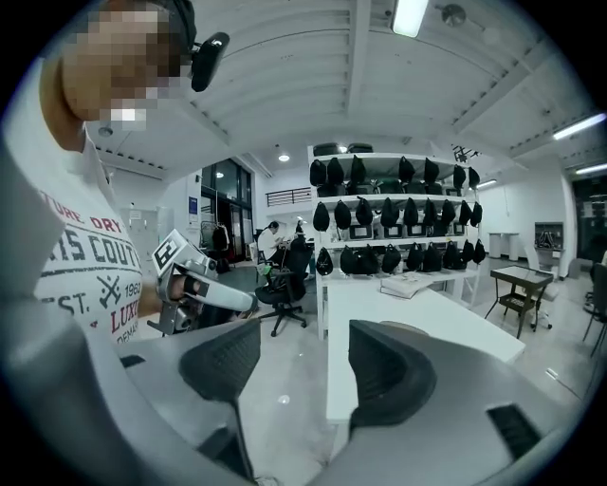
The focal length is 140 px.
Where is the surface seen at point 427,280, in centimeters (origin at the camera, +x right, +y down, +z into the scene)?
(66.1, 17.6, 61.0)

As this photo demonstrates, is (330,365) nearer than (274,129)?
Yes

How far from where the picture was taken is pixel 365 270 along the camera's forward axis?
1187 millimetres

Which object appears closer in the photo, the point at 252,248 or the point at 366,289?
the point at 366,289

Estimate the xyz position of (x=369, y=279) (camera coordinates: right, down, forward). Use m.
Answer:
(0.615, 0.298, 1.238)

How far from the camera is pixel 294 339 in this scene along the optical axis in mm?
1378

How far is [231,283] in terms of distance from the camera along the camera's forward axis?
2.798 m

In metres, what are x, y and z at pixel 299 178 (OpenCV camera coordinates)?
(-0.159, -2.955, 5.825)

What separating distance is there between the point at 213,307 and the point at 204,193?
481.5 cm

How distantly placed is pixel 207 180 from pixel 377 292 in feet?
17.231

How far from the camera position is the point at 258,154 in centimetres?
508.9

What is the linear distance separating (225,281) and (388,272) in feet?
10.129

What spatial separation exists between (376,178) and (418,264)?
116.4 cm

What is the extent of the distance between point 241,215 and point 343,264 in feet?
17.761

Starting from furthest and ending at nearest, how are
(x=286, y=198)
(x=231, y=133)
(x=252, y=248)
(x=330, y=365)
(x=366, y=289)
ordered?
(x=286, y=198), (x=252, y=248), (x=231, y=133), (x=366, y=289), (x=330, y=365)

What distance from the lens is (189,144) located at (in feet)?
5.575

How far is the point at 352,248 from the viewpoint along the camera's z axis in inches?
49.04

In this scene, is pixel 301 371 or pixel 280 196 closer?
pixel 301 371

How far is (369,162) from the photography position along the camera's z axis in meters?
1.246

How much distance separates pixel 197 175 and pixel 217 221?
5.126 ft

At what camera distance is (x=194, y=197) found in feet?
10.089

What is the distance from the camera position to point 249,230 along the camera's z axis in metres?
6.126

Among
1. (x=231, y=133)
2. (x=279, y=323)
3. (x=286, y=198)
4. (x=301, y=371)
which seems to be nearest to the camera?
(x=301, y=371)
